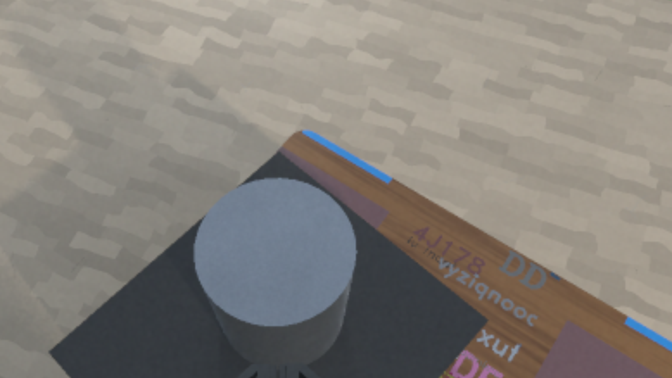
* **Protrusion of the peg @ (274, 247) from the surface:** 6 centimetres
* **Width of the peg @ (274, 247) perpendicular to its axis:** 5 centimetres
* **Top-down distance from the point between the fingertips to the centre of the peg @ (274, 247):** 5 centimetres
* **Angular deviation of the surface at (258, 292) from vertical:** 90 degrees
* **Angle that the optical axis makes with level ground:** 60 degrees
